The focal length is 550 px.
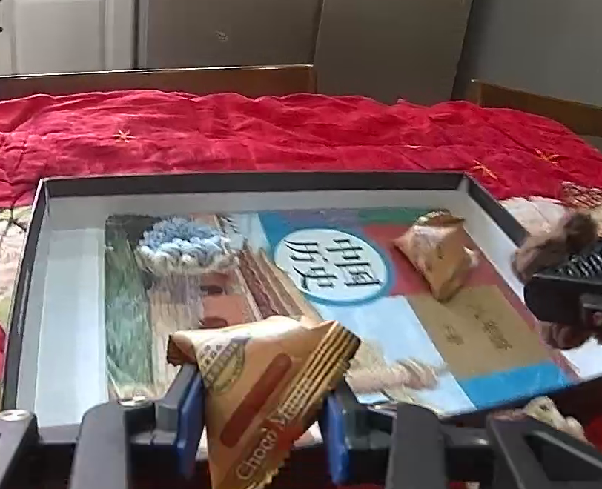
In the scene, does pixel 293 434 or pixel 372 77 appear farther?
pixel 372 77

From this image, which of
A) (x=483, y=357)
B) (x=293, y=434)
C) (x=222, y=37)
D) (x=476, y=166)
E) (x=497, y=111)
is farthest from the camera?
(x=222, y=37)

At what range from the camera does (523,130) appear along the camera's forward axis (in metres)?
0.640

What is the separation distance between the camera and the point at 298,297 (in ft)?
1.074

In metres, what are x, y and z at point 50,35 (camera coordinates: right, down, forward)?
(-0.767, -0.653, 1.493)

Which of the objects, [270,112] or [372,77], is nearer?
[270,112]

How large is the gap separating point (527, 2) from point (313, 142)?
3.851 feet

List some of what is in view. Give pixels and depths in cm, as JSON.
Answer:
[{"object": "black tray", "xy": [22, 309], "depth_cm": 24.8}, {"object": "tan triangular snack packet", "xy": [267, 390], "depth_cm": 13.8}, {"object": "blue scrunchie", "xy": [185, 246], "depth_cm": 30.0}]

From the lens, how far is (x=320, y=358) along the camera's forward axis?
0.470 ft

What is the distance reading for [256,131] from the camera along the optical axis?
0.527 metres

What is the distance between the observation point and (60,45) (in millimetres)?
1523

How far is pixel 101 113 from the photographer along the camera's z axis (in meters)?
0.502

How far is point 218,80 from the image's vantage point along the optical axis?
2.164 feet

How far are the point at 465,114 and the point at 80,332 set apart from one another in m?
0.545

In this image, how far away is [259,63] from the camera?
139.6 cm

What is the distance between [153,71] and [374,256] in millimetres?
437

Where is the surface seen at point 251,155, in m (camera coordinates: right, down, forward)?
(-0.043, -0.077, 0.477)

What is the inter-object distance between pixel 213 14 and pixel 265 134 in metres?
0.921
